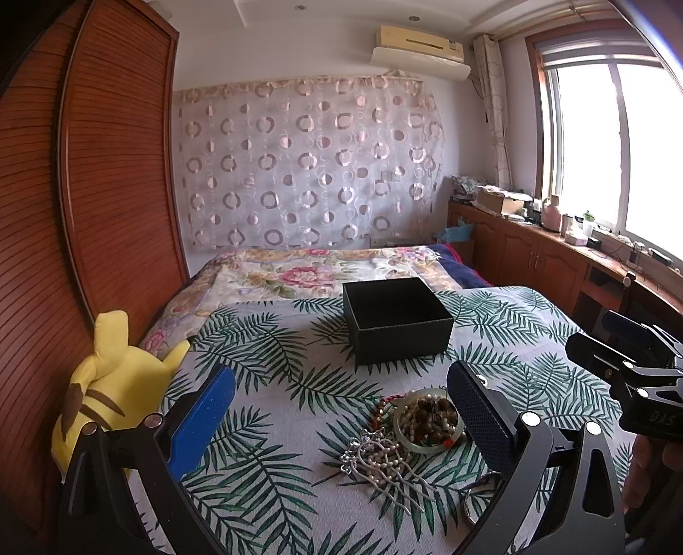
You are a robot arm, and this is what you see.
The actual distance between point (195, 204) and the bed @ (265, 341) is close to 7 ft.
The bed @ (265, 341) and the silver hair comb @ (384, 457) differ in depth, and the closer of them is the silver hair comb.
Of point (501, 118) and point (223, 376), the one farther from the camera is point (501, 118).
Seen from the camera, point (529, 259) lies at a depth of 4 ft.
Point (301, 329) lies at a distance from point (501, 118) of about 8 ft.
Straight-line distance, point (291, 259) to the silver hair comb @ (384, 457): 4 ft.
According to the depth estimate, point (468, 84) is 6 ft from the camera.
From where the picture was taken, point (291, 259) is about 5 ft away.
